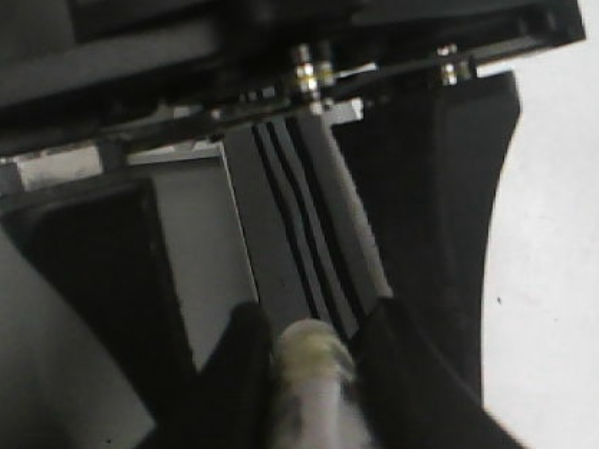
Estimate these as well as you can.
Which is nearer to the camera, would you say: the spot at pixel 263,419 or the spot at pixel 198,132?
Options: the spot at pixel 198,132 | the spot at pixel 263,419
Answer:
the spot at pixel 263,419
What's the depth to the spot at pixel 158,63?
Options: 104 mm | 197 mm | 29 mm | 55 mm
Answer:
104 mm
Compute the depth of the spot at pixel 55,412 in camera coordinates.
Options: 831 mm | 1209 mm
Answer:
1209 mm
